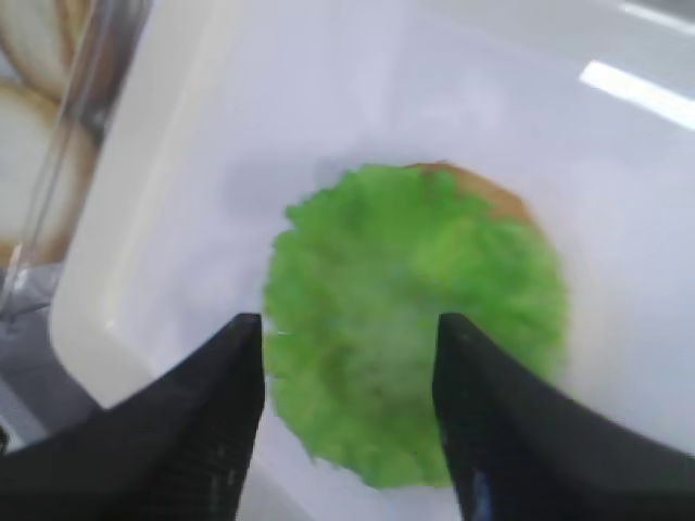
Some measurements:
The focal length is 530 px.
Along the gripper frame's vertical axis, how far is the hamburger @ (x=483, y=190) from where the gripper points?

up: 21 mm

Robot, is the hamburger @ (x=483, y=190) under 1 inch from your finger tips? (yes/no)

no

